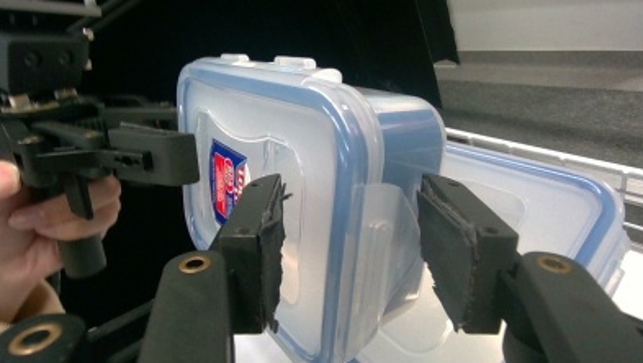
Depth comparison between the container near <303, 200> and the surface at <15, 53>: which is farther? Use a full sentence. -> Looking at the container near <303, 200> and the surface at <15, 53>, the one further back is the surface at <15, 53>.
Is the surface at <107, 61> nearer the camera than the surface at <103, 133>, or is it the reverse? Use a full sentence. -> From the camera's viewpoint, the closer of the surface at <107, 61> and the surface at <103, 133> is the surface at <103, 133>.
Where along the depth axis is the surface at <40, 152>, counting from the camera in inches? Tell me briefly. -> The surface at <40, 152> is at a depth of 6.1 inches.
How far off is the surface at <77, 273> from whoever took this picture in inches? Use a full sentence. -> The distance between the lens and the surface at <77, 273> is 9.8 inches.
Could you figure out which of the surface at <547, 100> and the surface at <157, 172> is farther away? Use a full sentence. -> Of the surface at <547, 100> and the surface at <157, 172>, the one sitting further away is the surface at <547, 100>.
